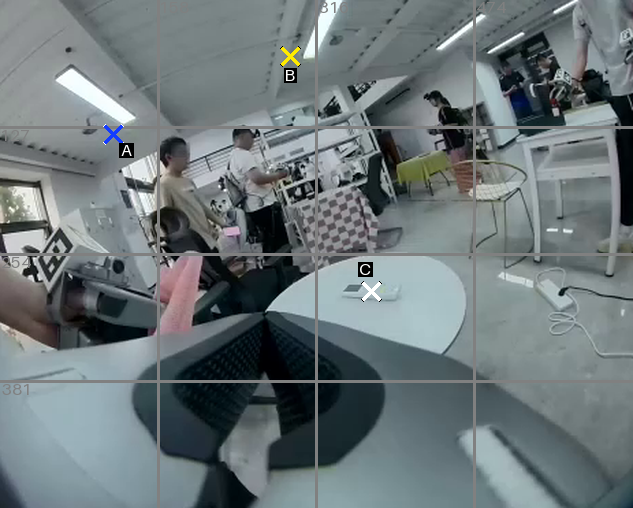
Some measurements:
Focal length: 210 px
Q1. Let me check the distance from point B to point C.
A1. 11.5 ft

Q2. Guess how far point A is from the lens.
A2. 5.8 ft

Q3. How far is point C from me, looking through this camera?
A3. 1.7 ft

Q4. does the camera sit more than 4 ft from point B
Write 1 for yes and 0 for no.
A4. 1

